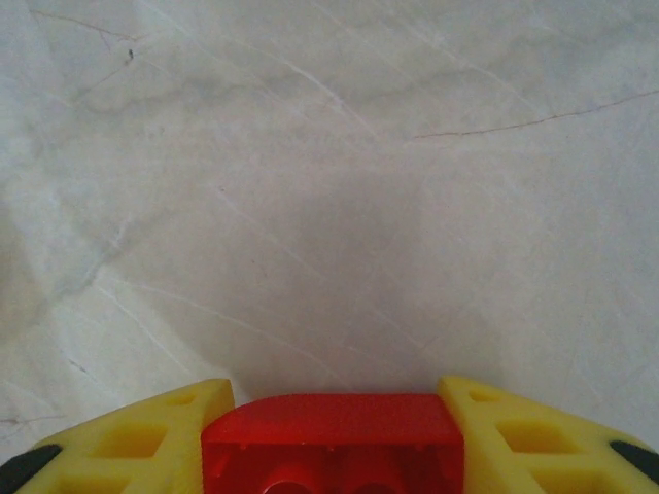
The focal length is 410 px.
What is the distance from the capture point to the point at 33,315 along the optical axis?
101 millimetres

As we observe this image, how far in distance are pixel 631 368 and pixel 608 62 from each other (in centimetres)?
6.9

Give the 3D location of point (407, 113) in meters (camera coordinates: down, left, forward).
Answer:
(-0.030, -0.019, 0.091)

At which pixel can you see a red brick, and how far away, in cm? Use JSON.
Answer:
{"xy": [332, 447], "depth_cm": 6.9}

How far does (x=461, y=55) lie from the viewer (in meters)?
0.09

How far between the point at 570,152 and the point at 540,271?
0.03 meters

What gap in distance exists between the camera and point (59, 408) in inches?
4.04

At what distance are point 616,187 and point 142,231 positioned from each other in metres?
0.11

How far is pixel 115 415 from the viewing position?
0.07 metres

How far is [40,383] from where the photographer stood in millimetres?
103

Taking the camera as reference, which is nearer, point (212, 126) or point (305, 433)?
point (305, 433)

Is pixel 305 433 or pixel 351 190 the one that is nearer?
pixel 305 433

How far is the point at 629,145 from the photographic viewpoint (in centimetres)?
8.8

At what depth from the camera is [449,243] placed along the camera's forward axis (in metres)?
0.09

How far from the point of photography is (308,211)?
94mm

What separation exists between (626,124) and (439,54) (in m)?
0.04

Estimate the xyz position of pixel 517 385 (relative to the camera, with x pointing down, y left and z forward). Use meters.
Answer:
(0.032, -0.045, 0.094)
